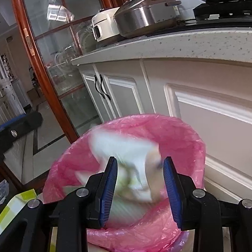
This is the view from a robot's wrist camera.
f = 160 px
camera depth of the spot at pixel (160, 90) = 38.7 centimetres.
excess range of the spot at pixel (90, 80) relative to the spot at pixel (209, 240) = 86.0 centimetres.
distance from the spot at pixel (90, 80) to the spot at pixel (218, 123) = 78.0 centimetres.
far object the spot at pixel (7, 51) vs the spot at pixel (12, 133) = The spot at pixel (7, 51).
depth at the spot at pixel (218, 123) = 27.6 centimetres.
